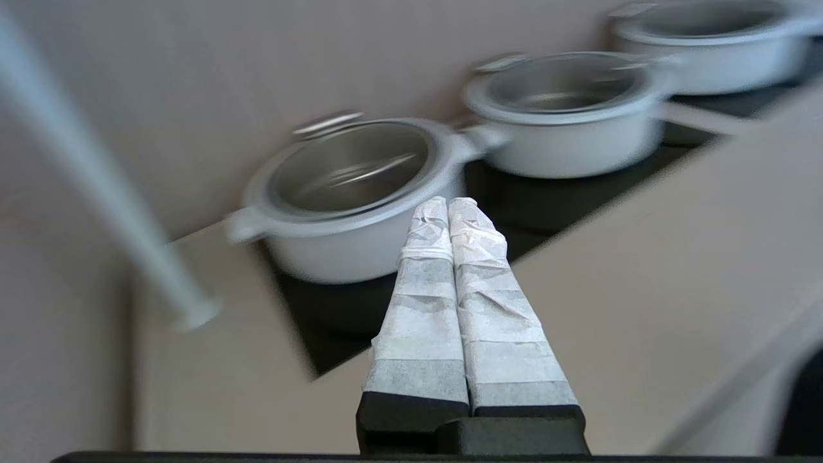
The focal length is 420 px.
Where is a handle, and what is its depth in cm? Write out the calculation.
Location: (324, 126)
Edges: (295, 135), (362, 113)
Size in pixels = √((362 - 295)² + (135 - 113)²) = 71 px
Actual size ≈ 14.3 cm
Distance = focal length · actual size / size in pixels = 420 · 14.3 / 71 = 84.6 cm
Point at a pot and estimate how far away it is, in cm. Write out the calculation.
Location: (335, 193)
Edges: (282, 269), (418, 119)
Size in pixels = √((418 - 282)² + (269 - 119)²) = 202 px
Actual size ≈ 35.0 cm
Distance = focal length · actual size / size in pixels = 420 · 35.0 / 202 = 72.8 cm
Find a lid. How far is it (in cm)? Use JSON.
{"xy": [690, 23], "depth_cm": 95.9}
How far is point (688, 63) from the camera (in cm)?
81.4
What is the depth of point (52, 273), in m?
0.519
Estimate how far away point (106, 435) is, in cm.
46.2
